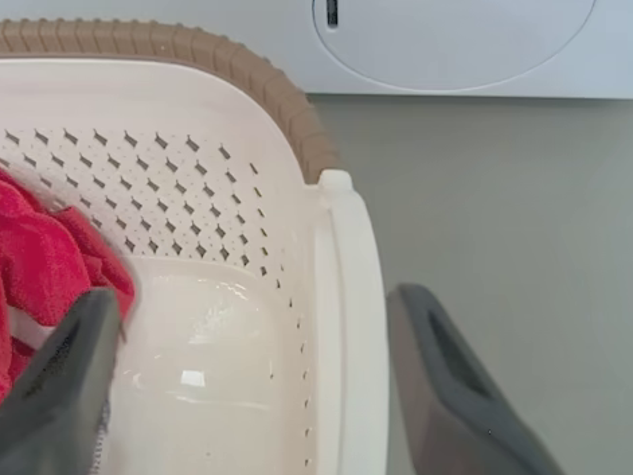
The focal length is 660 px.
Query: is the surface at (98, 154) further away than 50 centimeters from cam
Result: no
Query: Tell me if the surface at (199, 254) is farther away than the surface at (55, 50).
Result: yes
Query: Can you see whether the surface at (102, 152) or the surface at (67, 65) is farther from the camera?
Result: surface at (102, 152)
